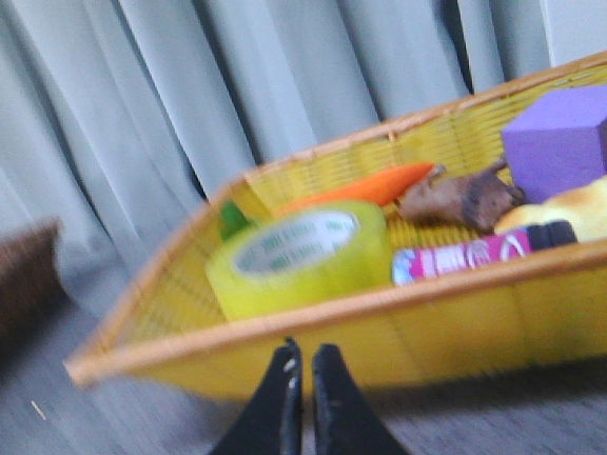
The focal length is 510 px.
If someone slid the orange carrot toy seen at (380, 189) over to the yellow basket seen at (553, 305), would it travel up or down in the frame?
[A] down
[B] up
A
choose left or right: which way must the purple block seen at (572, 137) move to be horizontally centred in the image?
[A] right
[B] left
B
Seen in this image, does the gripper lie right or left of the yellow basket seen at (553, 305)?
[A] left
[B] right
A
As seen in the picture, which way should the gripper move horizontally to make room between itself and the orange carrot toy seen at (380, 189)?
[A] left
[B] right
A
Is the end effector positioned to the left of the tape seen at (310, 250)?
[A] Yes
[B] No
A
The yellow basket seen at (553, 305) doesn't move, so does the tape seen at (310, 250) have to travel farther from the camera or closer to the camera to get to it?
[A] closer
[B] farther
A
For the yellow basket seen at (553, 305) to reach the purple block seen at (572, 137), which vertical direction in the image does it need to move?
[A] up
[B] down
A
